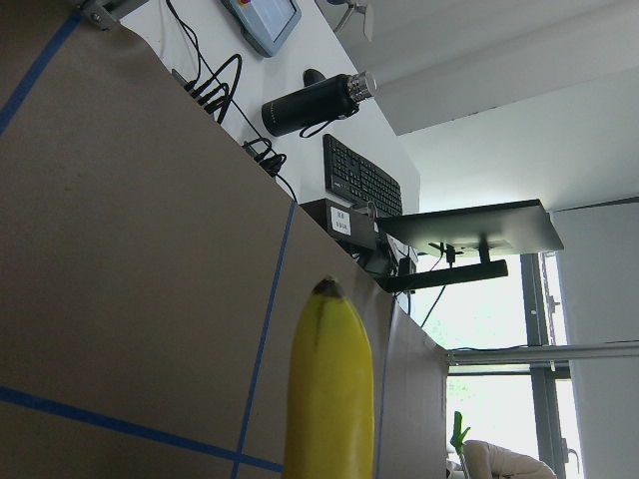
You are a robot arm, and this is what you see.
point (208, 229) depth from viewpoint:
599 millimetres
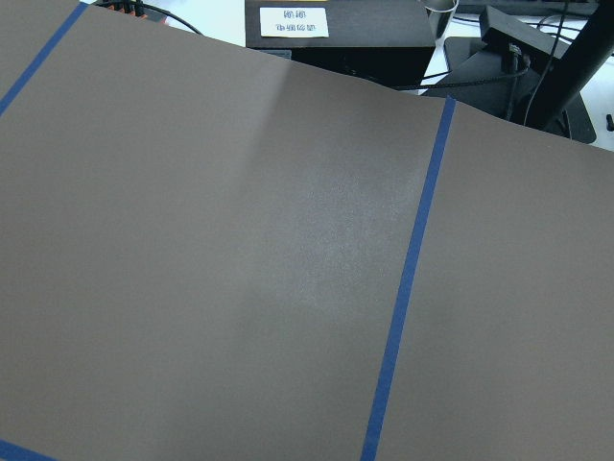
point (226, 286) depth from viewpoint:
354 millimetres
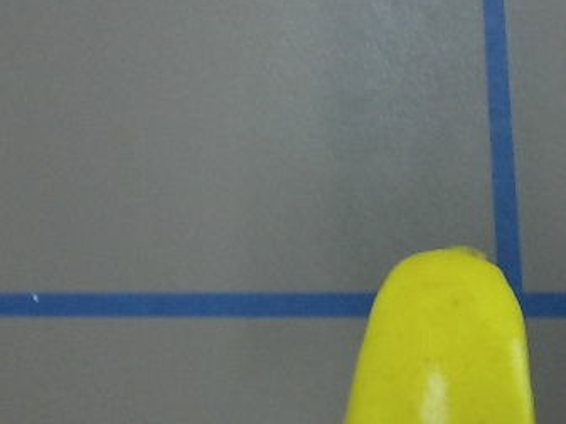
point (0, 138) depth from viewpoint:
378 millimetres
